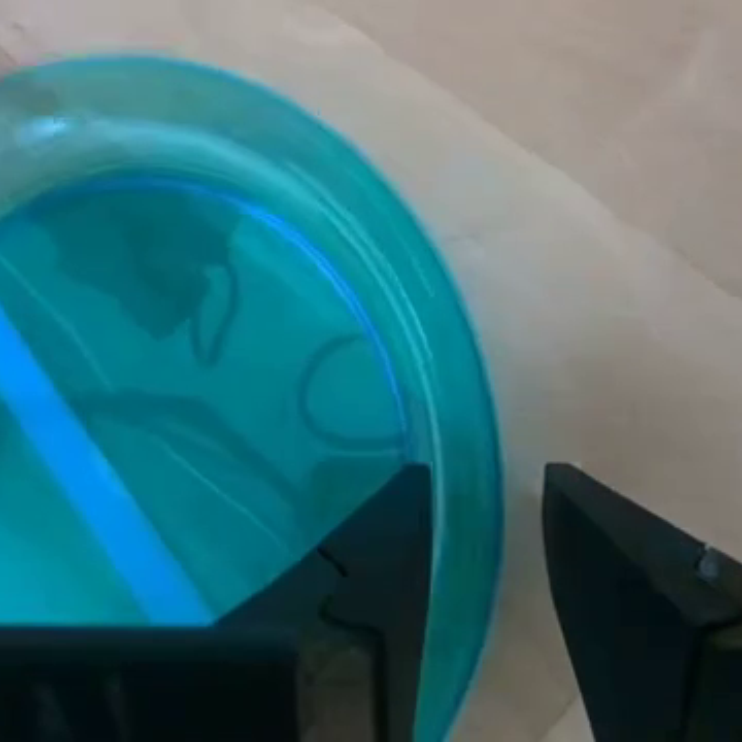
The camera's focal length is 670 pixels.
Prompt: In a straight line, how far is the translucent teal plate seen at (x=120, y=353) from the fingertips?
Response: Around 0.079 m.

